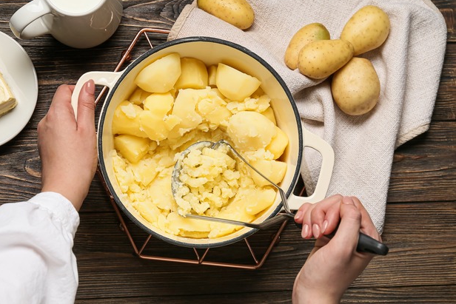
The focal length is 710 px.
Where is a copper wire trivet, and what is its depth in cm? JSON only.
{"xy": [189, 254], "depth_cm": 93.8}
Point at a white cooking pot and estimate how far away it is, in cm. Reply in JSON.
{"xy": [240, 63], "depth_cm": 83.4}
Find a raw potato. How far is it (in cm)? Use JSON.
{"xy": [323, 58], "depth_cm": 85.8}
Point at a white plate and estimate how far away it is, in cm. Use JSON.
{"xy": [9, 72], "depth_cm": 91.3}
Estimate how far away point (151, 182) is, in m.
0.86
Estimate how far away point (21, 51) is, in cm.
91.2
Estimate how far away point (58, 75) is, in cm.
93.1
